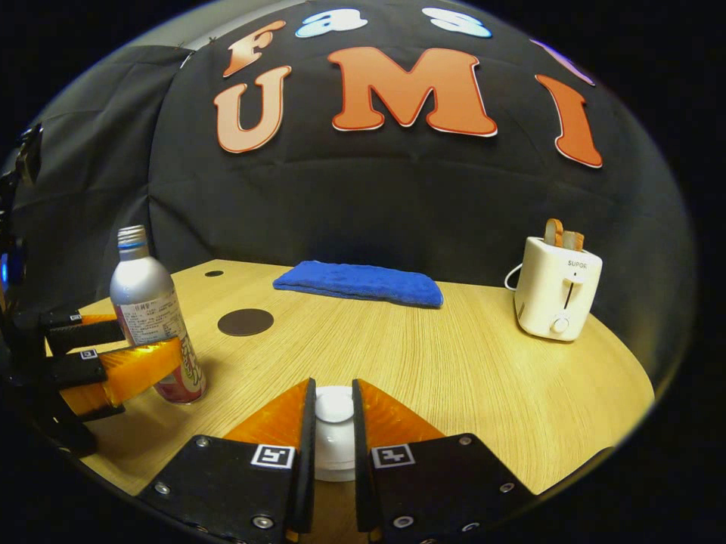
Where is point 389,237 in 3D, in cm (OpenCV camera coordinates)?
(6.9, -9.8, 60.2)

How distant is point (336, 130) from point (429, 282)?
1.579ft

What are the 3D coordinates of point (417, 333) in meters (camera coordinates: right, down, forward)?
(0.090, 0.112, 0.377)

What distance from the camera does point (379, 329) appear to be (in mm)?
390

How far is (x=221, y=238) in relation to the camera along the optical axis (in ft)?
2.420

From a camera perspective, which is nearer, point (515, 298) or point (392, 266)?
point (515, 298)

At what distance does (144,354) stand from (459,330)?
0.431 meters

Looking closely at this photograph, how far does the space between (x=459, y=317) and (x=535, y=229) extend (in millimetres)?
321

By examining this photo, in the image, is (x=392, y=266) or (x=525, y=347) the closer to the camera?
(x=525, y=347)

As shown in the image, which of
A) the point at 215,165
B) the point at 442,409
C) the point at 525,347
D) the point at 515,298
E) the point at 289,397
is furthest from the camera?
the point at 215,165

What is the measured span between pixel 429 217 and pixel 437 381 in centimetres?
42.0

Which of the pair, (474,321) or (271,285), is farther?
(271,285)

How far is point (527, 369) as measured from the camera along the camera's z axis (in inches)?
10.22

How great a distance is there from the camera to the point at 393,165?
1.705ft

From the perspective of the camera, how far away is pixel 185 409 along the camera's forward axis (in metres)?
0.165

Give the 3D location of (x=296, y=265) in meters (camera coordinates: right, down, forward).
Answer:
(-0.197, -0.022, 0.703)

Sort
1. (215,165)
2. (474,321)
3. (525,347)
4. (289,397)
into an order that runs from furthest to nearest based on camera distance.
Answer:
(215,165) → (474,321) → (525,347) → (289,397)

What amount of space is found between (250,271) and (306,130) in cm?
47.6

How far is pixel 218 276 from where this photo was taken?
0.589 m

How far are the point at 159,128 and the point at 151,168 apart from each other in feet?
0.713

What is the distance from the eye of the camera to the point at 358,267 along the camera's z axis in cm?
62.4

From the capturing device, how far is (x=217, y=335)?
12.79 inches

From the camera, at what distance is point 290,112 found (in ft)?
1.624
